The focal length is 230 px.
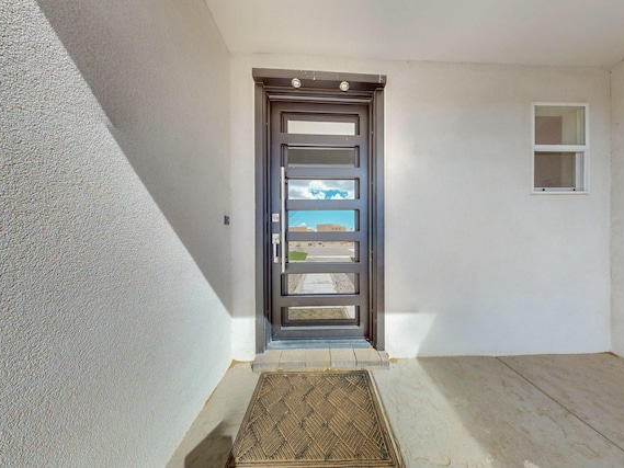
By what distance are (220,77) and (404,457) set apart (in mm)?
2787

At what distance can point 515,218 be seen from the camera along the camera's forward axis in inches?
79.5

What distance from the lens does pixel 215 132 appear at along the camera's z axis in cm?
176

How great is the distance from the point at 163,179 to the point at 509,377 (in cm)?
277

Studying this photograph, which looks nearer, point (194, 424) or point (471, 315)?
point (194, 424)

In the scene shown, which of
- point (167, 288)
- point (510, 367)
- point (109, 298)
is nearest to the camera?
point (109, 298)

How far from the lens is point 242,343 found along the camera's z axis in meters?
2.05

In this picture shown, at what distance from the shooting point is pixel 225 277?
75.5 inches

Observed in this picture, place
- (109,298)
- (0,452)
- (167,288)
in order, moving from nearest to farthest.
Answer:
1. (0,452)
2. (109,298)
3. (167,288)

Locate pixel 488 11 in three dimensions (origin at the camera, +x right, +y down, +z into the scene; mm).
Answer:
(1233, -1547, 1525)

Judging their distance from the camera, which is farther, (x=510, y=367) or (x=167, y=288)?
(x=510, y=367)

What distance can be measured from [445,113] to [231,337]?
9.09 feet

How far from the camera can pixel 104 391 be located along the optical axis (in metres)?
0.86

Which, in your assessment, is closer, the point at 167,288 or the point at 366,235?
the point at 167,288

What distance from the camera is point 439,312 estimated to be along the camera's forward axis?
204 centimetres

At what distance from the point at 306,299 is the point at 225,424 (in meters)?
1.03

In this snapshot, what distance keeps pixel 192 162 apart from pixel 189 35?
2.46 feet

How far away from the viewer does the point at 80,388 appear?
780 millimetres

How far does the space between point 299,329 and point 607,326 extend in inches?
114

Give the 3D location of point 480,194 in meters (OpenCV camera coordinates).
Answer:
(1.56, -0.36, 2.02)

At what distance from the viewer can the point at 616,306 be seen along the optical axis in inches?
77.5

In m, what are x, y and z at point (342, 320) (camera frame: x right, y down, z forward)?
(0.31, 0.85, 2.22)

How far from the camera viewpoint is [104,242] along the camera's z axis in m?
0.87
